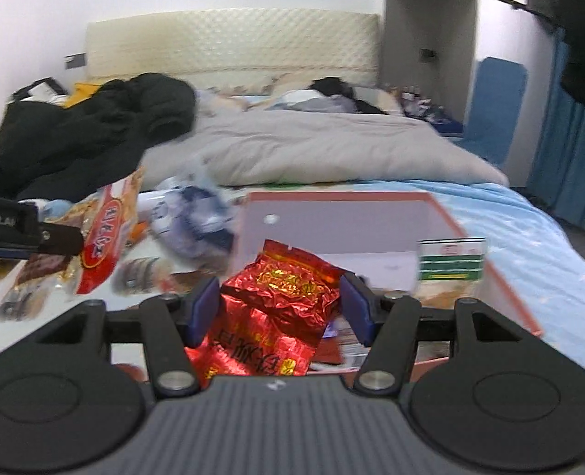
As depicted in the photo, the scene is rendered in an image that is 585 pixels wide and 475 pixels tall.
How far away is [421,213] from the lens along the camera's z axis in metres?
0.550

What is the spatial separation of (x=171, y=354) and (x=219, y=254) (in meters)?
0.454

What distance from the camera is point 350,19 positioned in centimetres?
170.9

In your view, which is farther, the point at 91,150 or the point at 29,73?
the point at 29,73

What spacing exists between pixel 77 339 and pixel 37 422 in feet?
0.126

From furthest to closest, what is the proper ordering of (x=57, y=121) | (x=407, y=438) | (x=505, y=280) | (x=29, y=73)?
(x=29, y=73) > (x=57, y=121) > (x=505, y=280) > (x=407, y=438)

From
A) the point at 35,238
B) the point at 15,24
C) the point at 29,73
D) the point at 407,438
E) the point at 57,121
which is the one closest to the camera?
the point at 407,438

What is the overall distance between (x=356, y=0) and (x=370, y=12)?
0.117 metres

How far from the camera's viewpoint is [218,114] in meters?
1.022

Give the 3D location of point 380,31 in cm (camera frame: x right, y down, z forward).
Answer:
(55.8, -123.4, 176.0)

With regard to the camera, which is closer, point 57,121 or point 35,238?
point 35,238

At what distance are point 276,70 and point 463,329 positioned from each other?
1.998 meters

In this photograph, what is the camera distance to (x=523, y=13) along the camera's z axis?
133.9 centimetres

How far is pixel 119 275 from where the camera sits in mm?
508

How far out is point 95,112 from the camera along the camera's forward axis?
2.560 feet

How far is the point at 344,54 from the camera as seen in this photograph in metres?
1.808

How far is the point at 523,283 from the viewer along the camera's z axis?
0.499m

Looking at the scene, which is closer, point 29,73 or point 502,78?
point 502,78

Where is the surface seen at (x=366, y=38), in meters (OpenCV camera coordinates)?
(0.463, -1.179, 1.775)

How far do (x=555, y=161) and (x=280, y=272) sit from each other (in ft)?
8.029

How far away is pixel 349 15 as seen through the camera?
169.5cm

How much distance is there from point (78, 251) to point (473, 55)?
200.5cm

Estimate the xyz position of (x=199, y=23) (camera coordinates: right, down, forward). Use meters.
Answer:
(-0.526, -1.206, 1.616)
